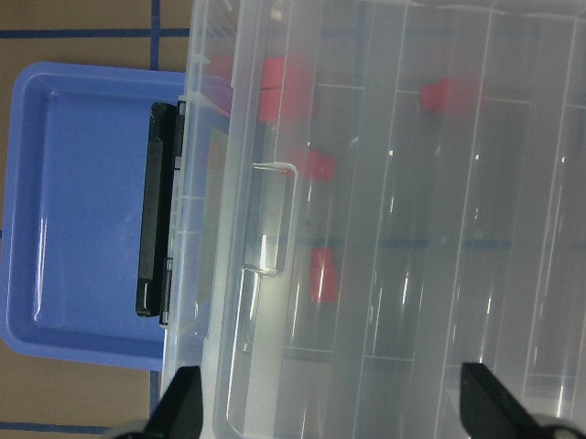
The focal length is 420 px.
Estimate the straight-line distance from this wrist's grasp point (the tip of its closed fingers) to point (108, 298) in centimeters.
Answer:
41.4

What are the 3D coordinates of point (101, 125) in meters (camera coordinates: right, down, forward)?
(-0.226, -0.111, 0.493)

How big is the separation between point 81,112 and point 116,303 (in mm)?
227

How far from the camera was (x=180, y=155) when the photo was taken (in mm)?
326

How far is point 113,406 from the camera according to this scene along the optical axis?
0.506 m

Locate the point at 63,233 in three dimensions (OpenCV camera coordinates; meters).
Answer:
(-0.273, 0.015, 0.500)

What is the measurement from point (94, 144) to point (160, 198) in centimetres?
20.9

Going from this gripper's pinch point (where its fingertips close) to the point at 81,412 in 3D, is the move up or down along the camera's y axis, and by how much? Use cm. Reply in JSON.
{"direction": "down", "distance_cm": 17.2}

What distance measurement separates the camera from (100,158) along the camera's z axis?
495 millimetres

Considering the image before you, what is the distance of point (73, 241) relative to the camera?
50.0 centimetres

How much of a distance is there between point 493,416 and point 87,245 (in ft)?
1.591

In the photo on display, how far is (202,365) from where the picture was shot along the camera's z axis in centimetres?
26.1

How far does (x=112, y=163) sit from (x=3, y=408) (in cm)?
32.9

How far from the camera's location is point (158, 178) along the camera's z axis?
342mm

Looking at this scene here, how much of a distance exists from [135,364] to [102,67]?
1.098 ft

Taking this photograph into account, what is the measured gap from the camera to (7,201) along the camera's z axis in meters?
0.473

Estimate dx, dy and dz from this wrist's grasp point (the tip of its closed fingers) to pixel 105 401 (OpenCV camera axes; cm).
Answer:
(-23.9, 15.9, 34.6)

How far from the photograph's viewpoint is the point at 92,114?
0.493m

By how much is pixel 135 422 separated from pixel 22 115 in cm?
37.0

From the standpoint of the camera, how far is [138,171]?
49.3 cm

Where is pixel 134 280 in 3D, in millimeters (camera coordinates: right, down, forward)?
(-189, 69, 498)
